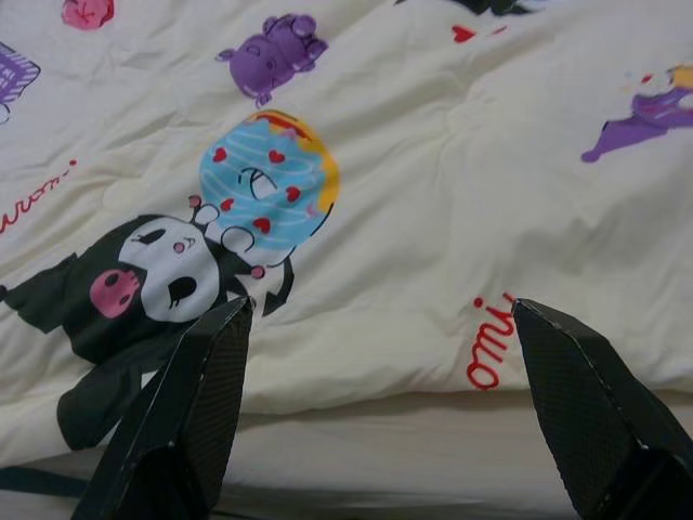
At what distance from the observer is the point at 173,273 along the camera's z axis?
34.7cm

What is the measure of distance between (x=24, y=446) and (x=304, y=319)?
0.767ft

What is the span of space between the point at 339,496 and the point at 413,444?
70 millimetres

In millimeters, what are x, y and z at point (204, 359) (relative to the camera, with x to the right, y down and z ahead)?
(-25, 17, 77)

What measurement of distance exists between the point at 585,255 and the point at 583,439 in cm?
23.9

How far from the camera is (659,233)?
0.276 metres

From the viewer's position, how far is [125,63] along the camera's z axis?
19.88 inches

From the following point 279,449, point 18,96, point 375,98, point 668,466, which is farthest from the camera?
point 18,96

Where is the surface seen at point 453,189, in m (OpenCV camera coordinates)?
(0.080, -0.053, 0.336)

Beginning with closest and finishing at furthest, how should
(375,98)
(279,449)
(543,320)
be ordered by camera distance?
(543,320), (279,449), (375,98)

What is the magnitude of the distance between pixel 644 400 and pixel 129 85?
21.70 inches

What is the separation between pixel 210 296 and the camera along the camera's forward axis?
0.344m

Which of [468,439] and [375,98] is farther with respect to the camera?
[375,98]

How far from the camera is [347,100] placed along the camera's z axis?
1.310 ft

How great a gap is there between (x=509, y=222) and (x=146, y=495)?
29.1cm

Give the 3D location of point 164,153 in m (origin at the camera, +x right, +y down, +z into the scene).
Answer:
(-0.178, -0.103, 0.432)

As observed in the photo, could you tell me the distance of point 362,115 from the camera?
1.274 feet

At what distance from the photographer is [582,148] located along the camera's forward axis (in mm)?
314

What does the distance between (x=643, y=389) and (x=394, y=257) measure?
0.831ft

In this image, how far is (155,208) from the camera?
1.252 ft

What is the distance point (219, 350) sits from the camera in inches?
3.27

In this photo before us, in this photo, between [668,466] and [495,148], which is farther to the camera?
[495,148]

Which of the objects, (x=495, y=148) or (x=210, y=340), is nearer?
(x=210, y=340)
